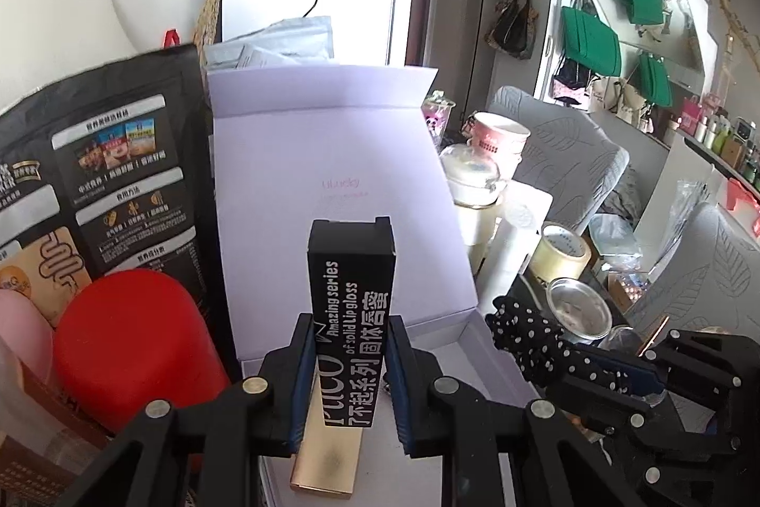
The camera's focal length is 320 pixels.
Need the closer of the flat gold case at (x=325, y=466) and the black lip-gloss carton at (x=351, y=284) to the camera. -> the black lip-gloss carton
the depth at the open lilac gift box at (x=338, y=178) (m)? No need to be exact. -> 0.29 m
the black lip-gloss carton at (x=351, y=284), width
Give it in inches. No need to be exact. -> 1 in
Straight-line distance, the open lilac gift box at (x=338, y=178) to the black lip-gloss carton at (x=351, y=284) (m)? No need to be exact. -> 0.21 m
